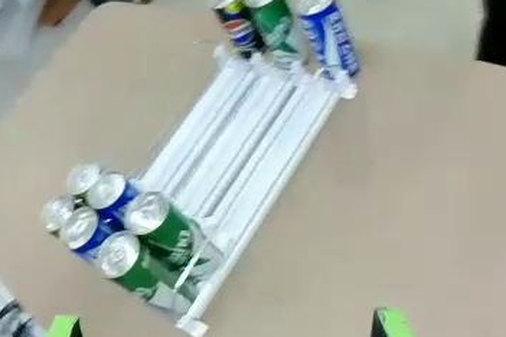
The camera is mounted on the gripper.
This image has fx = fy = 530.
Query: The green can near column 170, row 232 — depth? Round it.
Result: 54 cm
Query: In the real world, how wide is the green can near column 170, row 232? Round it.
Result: 5 cm
